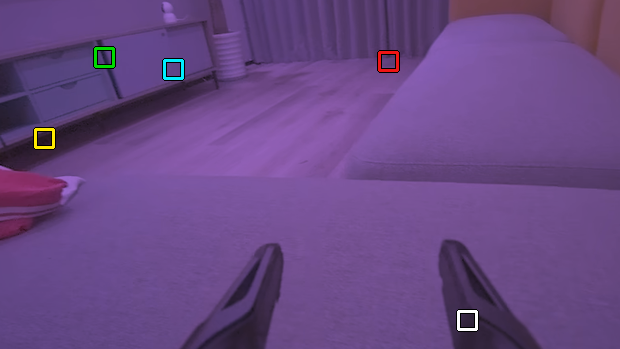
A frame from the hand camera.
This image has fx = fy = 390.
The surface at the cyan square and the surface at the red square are 1.8 m apart.
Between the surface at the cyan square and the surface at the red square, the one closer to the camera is the surface at the cyan square.
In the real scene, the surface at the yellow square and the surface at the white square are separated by 2.9 m, point to point.
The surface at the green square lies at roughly 2.3 m from the camera.
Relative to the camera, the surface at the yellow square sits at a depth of 2.5 m.
